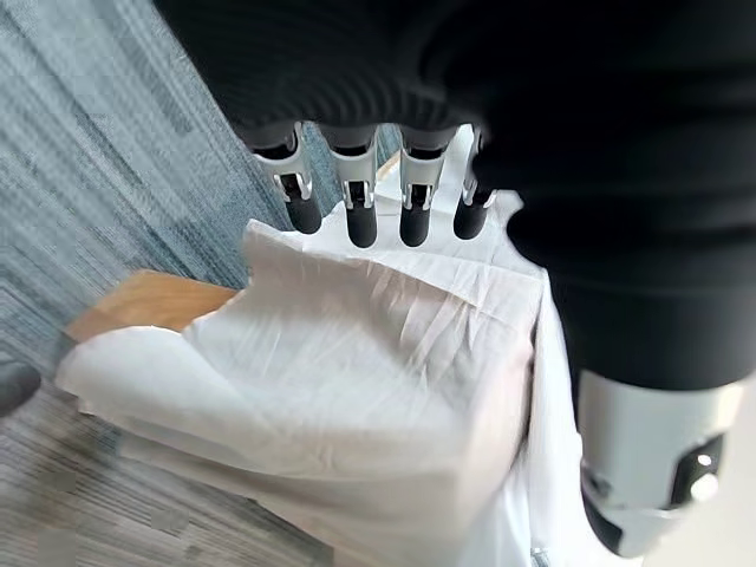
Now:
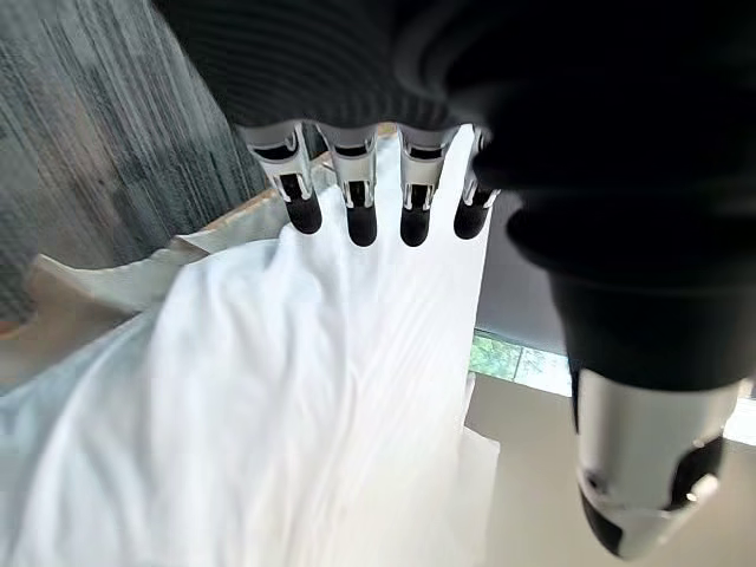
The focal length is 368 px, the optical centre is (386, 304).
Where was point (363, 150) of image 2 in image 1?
on the gripper
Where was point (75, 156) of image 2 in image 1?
hidden
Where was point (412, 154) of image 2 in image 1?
on the gripper
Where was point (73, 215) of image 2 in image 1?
[253, 198]
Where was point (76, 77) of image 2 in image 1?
hidden
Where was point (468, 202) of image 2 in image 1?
on the gripper
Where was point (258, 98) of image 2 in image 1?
on the gripper
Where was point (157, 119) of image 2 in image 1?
hidden
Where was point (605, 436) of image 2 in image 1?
on the gripper
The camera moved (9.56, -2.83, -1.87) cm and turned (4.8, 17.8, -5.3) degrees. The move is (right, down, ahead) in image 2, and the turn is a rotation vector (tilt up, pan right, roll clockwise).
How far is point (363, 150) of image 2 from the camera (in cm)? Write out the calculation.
In image 1: it moves with the camera, so can't triangulate
Depth: about 12.6 cm
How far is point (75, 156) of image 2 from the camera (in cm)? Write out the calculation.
In image 1: hidden, so can't triangulate
Depth: about 62.9 cm
